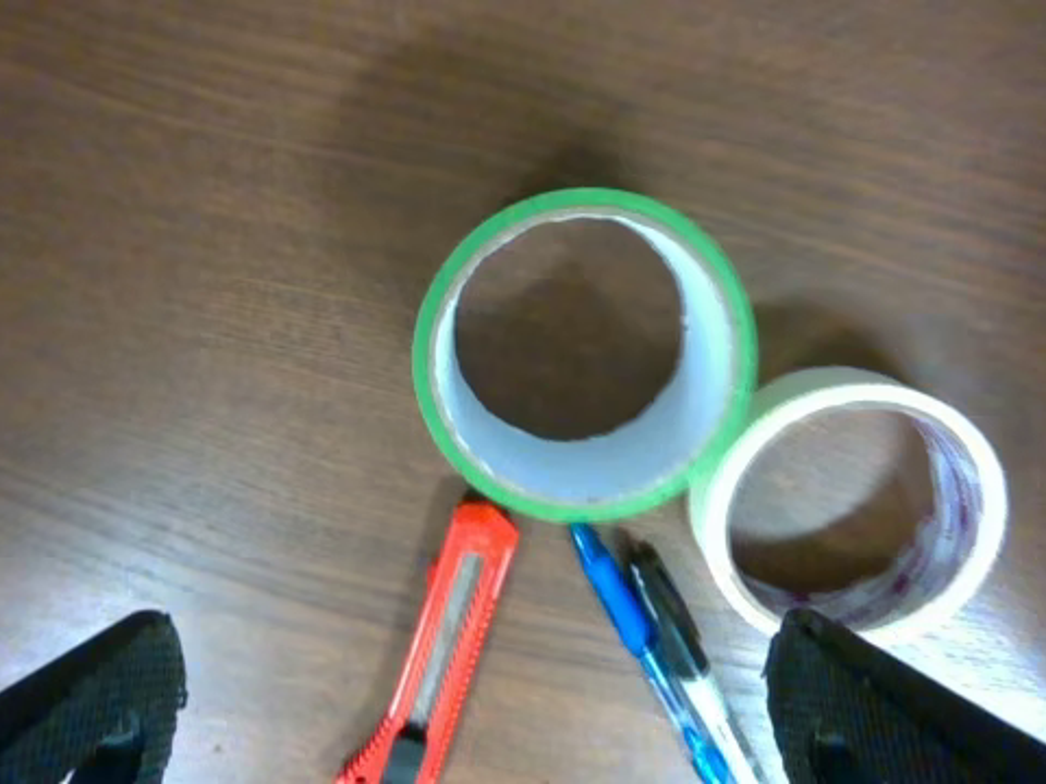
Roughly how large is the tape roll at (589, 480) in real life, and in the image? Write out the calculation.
Actual size ≈ 8.8 cm
Edges: (412, 356), (755, 356)
Size in the image = 755 - 412 = 343 px
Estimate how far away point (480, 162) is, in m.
0.22
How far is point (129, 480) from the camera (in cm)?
25.9
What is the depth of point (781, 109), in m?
0.21
